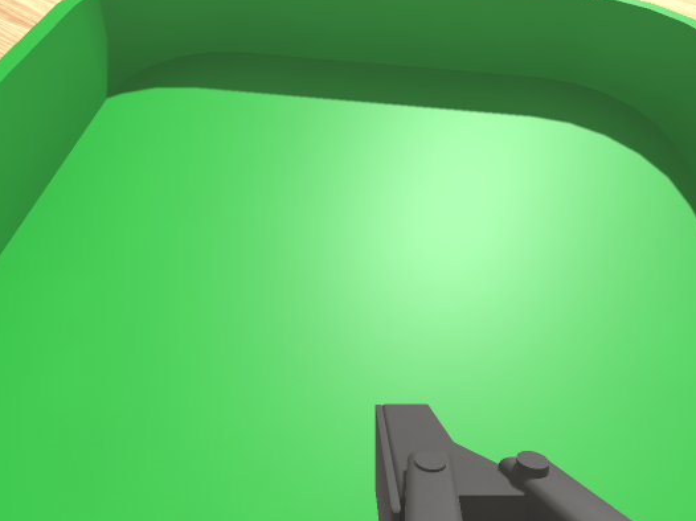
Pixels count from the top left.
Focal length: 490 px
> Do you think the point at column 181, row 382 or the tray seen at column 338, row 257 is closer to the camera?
The point at column 181, row 382.
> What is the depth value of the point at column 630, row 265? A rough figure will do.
About 7 inches.
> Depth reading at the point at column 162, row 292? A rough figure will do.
About 6 inches.
